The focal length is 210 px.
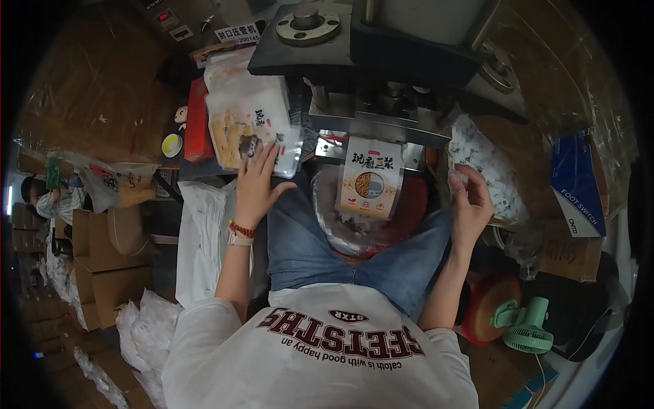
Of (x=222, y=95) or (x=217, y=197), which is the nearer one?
(x=222, y=95)

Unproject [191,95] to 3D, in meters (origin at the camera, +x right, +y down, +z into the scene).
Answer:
(-0.320, -0.278, 0.370)

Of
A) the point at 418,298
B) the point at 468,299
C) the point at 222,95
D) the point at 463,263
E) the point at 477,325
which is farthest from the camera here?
the point at 468,299

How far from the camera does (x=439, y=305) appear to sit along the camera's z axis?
1.010ft

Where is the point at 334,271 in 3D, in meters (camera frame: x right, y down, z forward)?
(0.023, 0.151, 0.511)

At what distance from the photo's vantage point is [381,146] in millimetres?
337

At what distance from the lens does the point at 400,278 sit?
47.5cm

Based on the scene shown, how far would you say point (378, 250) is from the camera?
56.2 centimetres

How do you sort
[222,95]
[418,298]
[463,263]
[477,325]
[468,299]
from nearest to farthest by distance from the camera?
1. [463,263]
2. [222,95]
3. [418,298]
4. [477,325]
5. [468,299]

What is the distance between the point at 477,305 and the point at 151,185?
119.0 cm

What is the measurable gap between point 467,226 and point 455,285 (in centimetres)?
11.2

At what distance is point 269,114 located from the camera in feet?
1.24

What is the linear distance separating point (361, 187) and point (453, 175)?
15.7cm

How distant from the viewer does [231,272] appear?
360mm

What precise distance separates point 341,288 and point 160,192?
115.2 centimetres

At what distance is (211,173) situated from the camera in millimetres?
408

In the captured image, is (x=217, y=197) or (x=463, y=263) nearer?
(x=463, y=263)

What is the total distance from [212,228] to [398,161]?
442 millimetres

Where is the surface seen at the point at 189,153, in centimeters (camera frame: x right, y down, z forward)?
(-28.5, -12.2, 36.4)

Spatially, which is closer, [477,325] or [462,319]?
[477,325]

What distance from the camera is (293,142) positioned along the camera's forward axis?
0.40m

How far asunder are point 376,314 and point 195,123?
0.51 metres

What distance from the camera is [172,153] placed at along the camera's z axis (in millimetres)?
411
